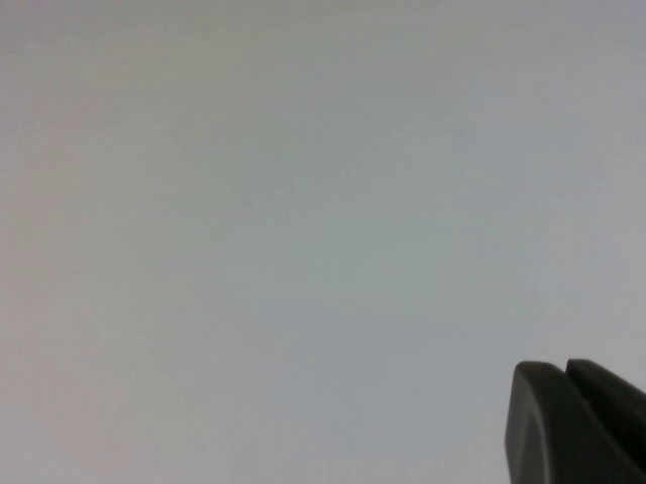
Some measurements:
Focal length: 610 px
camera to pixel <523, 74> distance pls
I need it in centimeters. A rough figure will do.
Depth: 45 centimeters.
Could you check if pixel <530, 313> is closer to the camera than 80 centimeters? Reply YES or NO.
YES
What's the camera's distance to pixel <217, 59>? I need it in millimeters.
About 454 millimeters from the camera.
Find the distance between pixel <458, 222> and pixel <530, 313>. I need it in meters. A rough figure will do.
Somewhere around 0.08 meters.
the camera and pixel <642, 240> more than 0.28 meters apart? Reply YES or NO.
YES
